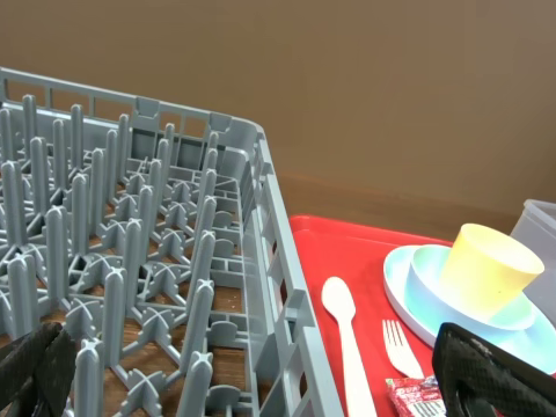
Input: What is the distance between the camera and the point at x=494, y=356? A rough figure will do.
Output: 8 cm.
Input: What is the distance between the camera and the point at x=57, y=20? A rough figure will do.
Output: 50 cm.
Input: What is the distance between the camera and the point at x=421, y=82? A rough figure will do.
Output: 60 cm.
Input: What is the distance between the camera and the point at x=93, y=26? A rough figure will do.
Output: 51 cm.
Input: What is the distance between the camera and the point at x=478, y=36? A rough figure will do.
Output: 57 cm.
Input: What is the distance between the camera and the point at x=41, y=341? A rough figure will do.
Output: 8 cm.
